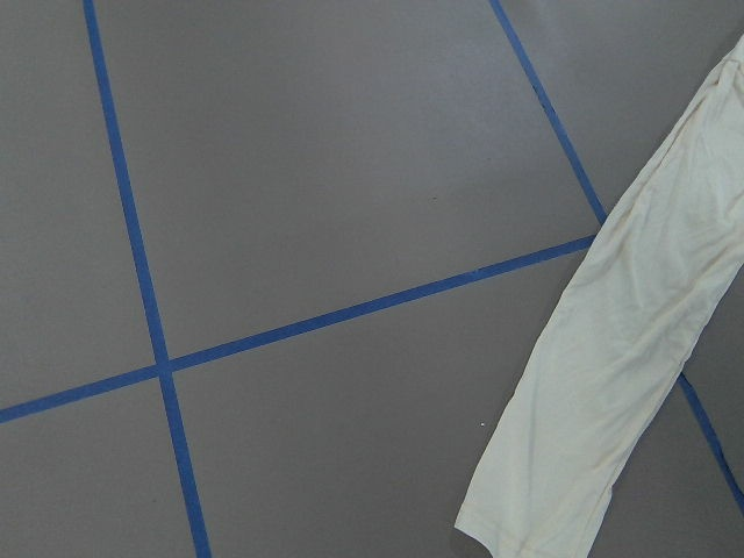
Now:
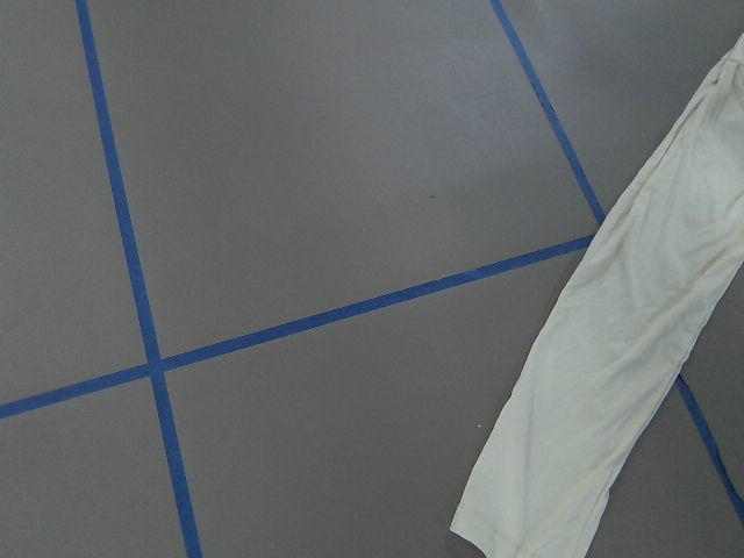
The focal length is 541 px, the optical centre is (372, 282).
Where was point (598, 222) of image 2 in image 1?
[599, 222]
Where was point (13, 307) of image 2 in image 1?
[24, 310]
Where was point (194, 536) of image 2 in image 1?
[203, 534]
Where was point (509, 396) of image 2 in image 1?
[512, 396]
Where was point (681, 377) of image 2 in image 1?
[684, 375]
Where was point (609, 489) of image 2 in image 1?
[612, 487]
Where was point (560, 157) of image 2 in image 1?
[562, 158]
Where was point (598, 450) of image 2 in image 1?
[600, 448]
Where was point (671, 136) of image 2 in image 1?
[672, 136]
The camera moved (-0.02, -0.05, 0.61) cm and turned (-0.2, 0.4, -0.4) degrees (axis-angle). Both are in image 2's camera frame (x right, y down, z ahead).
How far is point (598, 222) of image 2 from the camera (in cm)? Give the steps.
Match in image 1: (599, 222)
Lens distortion: small
Without the rotation = (599, 222) rotated by (0.2, -0.4, 0.4) degrees = (595, 222)
Parallax in x = 595 − 598 = -3 px, too small to triangulate
Depth by eye ≈ 49.0 cm
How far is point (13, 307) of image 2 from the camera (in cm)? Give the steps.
Match in image 1: (24, 310)
Lens distortion: small
Without the rotation = (24, 310) rotated by (0.2, -0.4, 0.4) degrees = (19, 306)
Parallax in x = 19 − 13 = 6 px, too small to triangulate
Depth by eye ≈ 41.9 cm
